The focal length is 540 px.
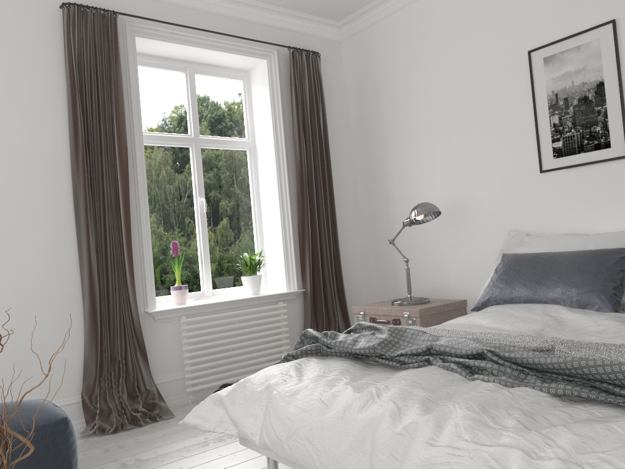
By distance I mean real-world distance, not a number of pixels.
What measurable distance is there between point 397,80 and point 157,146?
6.63 feet

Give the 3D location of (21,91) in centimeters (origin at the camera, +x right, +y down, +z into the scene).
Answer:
(-179, -88, 333)

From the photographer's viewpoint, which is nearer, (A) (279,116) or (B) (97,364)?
(B) (97,364)

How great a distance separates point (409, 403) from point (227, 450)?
1523 millimetres

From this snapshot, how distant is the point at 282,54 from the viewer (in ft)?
15.0

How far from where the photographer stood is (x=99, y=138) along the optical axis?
11.7 ft

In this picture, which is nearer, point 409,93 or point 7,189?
point 7,189

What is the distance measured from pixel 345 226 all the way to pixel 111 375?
2.33 meters

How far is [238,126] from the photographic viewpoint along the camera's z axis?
15.4 ft

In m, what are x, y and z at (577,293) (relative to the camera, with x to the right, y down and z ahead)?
(1.33, 0.30, 2.72)

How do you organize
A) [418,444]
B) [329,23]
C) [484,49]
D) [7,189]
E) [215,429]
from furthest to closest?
1. [329,23]
2. [484,49]
3. [7,189]
4. [215,429]
5. [418,444]

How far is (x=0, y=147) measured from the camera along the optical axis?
3234 millimetres

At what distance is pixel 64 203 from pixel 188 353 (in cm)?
129

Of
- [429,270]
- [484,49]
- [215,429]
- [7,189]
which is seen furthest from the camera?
[429,270]

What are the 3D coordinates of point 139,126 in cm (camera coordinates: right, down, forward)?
(-121, -76, 379)

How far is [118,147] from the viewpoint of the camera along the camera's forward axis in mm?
3584

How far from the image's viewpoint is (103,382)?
342cm

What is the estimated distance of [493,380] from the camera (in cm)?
170

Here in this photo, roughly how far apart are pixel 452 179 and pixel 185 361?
2362 millimetres

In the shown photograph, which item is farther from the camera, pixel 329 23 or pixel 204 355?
pixel 329 23

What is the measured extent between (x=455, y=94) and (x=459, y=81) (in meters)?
0.10

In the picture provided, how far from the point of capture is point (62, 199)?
342 centimetres

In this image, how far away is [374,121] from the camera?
15.5 ft
